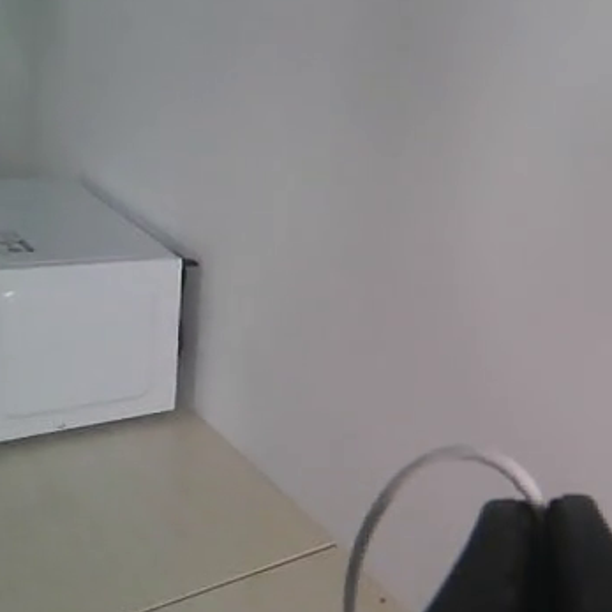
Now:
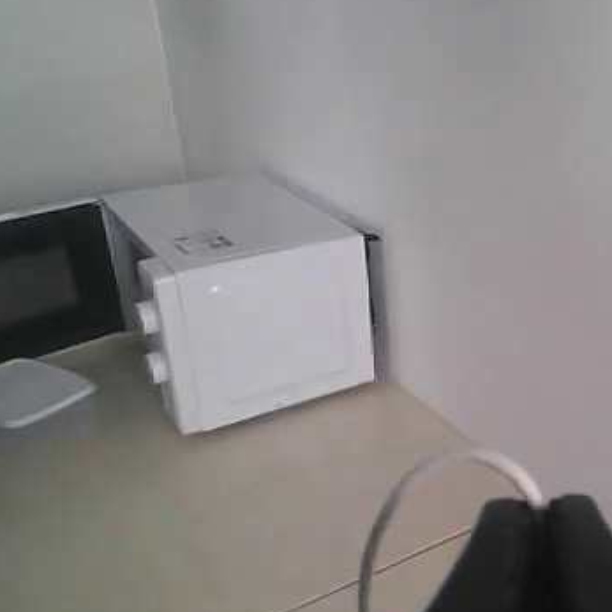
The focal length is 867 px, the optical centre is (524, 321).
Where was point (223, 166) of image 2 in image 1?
[33, 168]
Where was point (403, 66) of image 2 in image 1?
[246, 98]
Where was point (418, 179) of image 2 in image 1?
[249, 210]
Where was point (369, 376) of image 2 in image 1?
[168, 406]
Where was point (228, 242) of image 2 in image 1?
[29, 248]
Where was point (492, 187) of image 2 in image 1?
[324, 230]
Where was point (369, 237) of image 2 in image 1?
[187, 262]
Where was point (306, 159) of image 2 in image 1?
[129, 174]
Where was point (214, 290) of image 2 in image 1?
[6, 296]
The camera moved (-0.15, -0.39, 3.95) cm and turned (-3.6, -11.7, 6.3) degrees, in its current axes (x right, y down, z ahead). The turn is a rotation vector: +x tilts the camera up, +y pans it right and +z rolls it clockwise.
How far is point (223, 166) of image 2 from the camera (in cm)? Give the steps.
In image 1: (33, 168)
Lens distortion: small
Corrected for the turn = (33, 168) rotated by (3.6, 11.7, -6.3) degrees = (226, 169)
Disparity in x = 226 − 223 = 3 px, too small to triangulate
Depth ≈ 162.7 cm
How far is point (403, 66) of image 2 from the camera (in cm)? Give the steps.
In image 1: (246, 98)
Lens distortion: small
Corrected for the turn = (246, 98) rotated by (3.6, 11.7, -6.3) degrees = (404, 72)
Disparity in y = 72 − 66 = 6 px, too small to triangulate
Depth ≈ 103.0 cm
